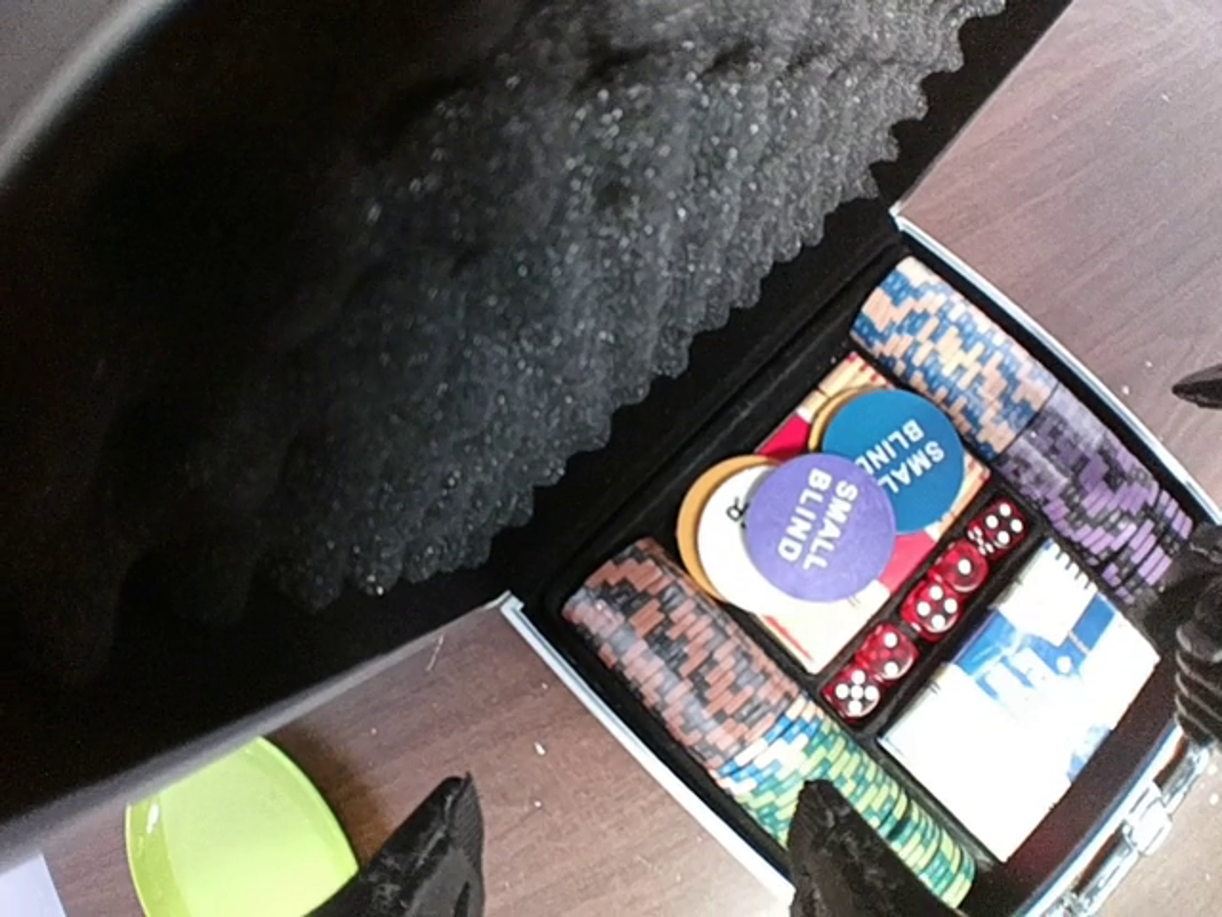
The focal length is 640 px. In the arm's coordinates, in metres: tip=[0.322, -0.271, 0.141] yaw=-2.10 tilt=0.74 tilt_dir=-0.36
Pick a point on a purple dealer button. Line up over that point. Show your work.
Purple dealer button: at (821, 516)
Where the gripper would land: (682, 746)
Error right in the picture ≈ 0.044 m
Error up in the picture ≈ 0.069 m
Picture right, in the arm's axes = (cos(yaw), sin(yaw)) = (cos(-2.10), sin(-2.10)) = (-0.505, -0.863)
Picture up, in the arm's axes = (-sin(yaw), cos(yaw)) = (0.863, -0.505)
Move = error right * picture right + error up * picture up = 0.044 * (-0.505, -0.863) + 0.069 * (0.863, -0.505) = (0.037, -0.073) m
Goal = tip + move = (0.322, -0.271) + (0.037, -0.073) = (0.359, -0.344) m
Length of the move = sqrt(0.037^2 + (-0.073)^2) = 0.082 m
Already lined up (within 0.02 m)? 0.082 >= 0.02, so no
